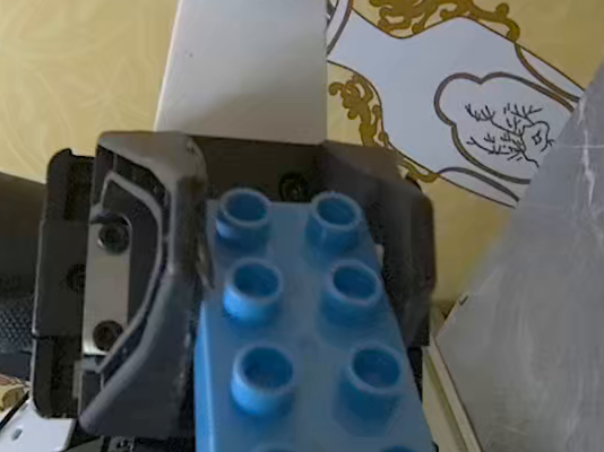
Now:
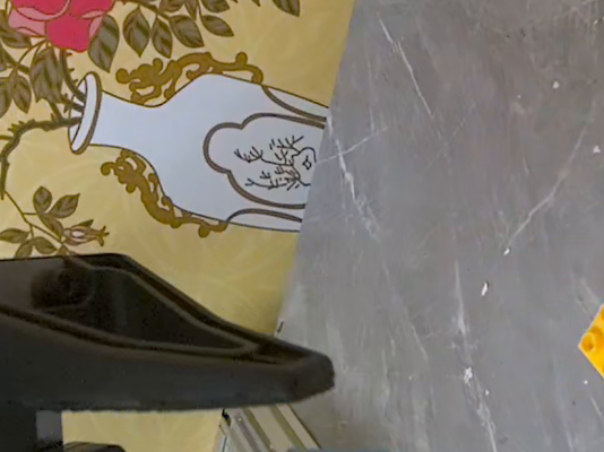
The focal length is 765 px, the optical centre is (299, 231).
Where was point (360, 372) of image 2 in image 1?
[547, 387]
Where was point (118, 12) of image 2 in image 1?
out of view
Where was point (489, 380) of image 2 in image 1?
out of view
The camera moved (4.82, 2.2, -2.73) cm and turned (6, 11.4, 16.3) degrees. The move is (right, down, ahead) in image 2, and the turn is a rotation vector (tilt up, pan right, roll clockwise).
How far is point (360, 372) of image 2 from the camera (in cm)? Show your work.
Match in image 1: (547, 387)
Lens distortion: small, but non-square pixels can throw off triangulation
Depth ≈ 54.9 cm
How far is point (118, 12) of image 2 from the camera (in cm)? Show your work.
Match in image 1: out of view, so can't triangulate
Depth ≈ 64.4 cm
